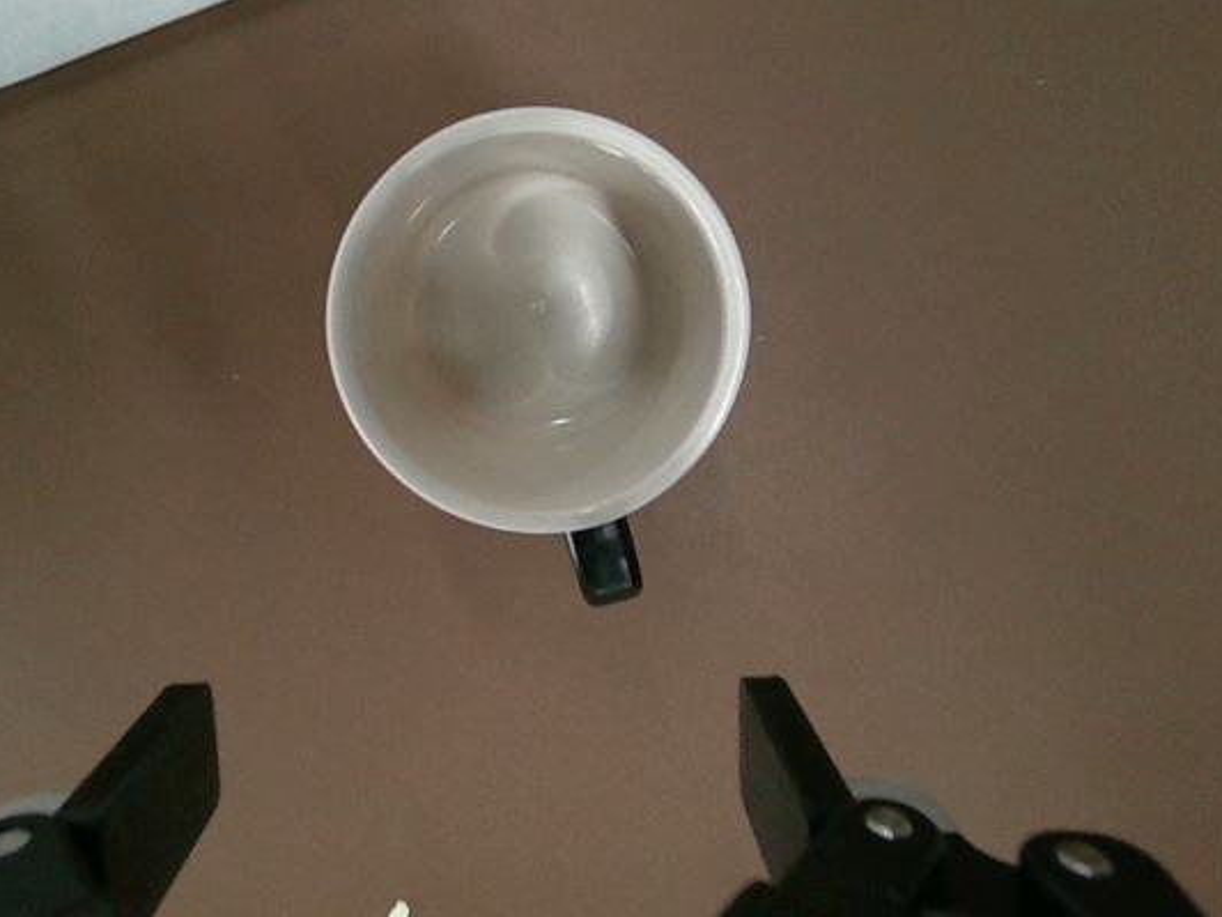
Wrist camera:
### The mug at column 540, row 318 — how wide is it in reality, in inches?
3.8 inches

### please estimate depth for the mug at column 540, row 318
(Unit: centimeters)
28.4 centimeters

